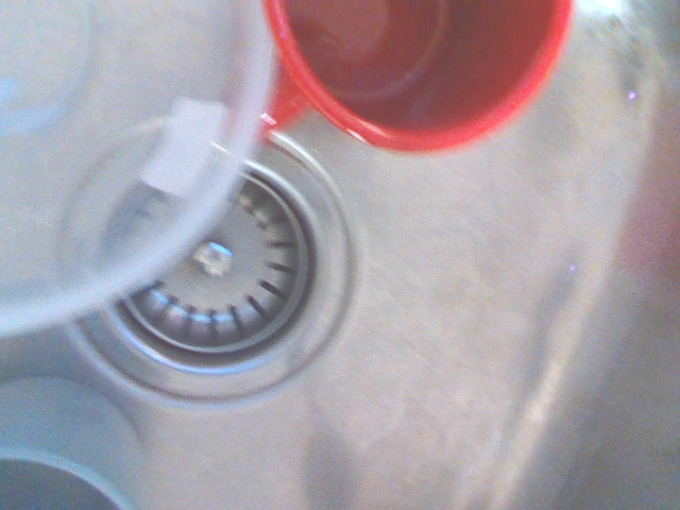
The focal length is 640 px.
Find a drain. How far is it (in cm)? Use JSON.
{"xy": [213, 276], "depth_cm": 27.0}
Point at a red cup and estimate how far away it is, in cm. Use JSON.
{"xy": [421, 64], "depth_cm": 25.3}
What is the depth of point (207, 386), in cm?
27.6
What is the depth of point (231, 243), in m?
0.27
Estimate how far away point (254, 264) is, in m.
0.27
